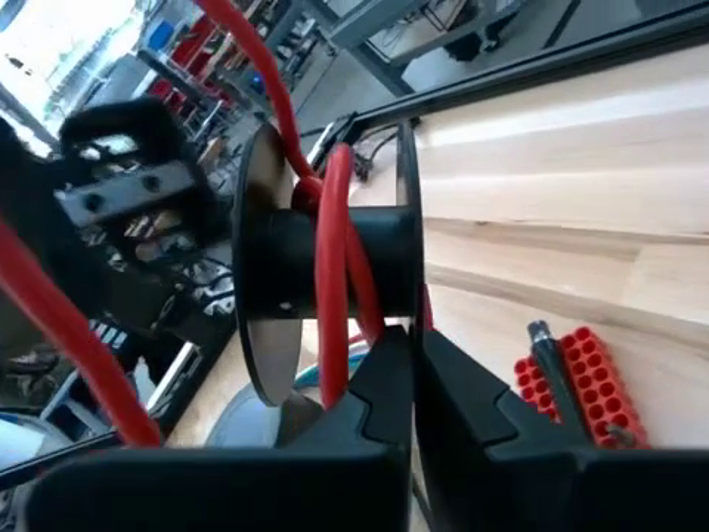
**Question:** Pixel (182, 316) and pixel (71, 34): distance (m)? Format: JSON
**Answer:** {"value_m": 4.637}

**Question:** What's the camera's distance to pixel (576, 25) (m)? Format: JSON
**Answer:** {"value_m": 1.858}

**Question:** Estimate depth: pixel (182, 316). Report lengths in m. Format: JSON
**Answer:** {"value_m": 0.636}

**Question:** Find the distance between pixel (73, 155) and the camera. Report lengths in m. Format: JSON
**Answer:** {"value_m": 0.154}

**Question:** Taking depth into account, what's the distance between pixel (576, 25) and pixel (73, 155) (m)? Format: JSON
**Answer:** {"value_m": 2.175}

**Question:** Find the depth of pixel (572, 343). Report lengths in m. Format: JSON
**Answer:** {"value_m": 0.237}

**Question:** Tell me the distance between the camera and pixel (28, 209). Report lengths in m. Format: JSON
**Answer:** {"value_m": 0.122}

